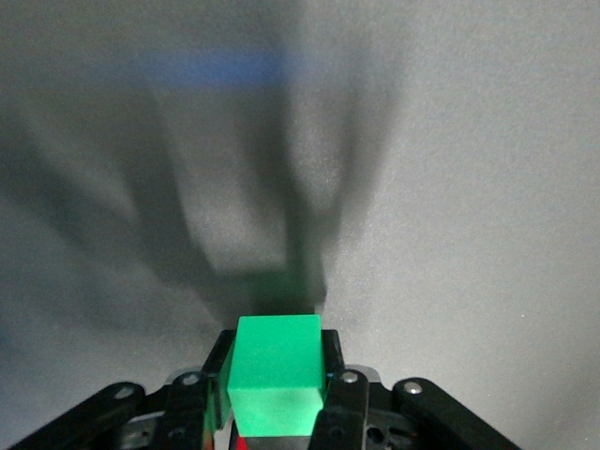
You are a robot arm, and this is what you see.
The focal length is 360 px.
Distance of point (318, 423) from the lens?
Close to 8.9 cm.
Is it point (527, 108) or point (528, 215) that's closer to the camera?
It's point (527, 108).
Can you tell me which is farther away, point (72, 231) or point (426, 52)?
That would be point (72, 231).
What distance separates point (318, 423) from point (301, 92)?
That's roughly 9.0 cm.
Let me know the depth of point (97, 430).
Point (97, 430) sits about 9.5 cm away.
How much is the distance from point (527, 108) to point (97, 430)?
approx 15.5 cm
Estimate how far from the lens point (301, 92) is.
Roughly 10.6 cm from the viewpoint.
